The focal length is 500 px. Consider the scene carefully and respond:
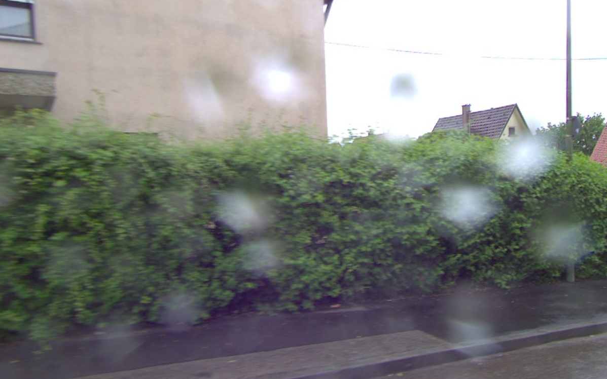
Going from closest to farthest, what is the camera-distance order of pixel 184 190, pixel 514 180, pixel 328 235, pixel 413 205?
pixel 184 190 < pixel 328 235 < pixel 413 205 < pixel 514 180

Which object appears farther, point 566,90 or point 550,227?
point 566,90

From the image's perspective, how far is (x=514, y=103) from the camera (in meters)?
42.8

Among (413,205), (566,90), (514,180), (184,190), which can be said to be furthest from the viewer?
(566,90)

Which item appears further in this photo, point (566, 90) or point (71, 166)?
point (566, 90)

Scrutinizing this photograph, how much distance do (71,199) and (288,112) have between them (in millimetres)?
6650

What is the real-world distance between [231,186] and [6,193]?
7.72ft

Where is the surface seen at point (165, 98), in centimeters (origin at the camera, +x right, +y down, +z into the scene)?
(-263, -167, 971)

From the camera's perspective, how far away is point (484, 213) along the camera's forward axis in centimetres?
767

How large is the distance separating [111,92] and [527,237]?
305 inches

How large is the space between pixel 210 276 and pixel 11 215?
2.06 meters

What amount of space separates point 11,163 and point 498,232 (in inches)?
275

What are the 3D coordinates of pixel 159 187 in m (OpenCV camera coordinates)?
(-1.51, -0.01, 5.33)

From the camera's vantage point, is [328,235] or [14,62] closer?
[328,235]

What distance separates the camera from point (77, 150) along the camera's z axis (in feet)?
16.3

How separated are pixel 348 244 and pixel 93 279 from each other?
3068 mm

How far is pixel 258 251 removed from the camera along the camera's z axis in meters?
6.00

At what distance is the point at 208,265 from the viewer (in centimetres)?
573

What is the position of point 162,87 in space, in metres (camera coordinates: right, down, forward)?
(-2.69, -1.86, 9.67)

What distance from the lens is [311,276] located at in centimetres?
618

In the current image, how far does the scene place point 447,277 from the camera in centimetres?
777

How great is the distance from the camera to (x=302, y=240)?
6182 millimetres

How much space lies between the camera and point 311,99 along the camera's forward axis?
37.0 ft
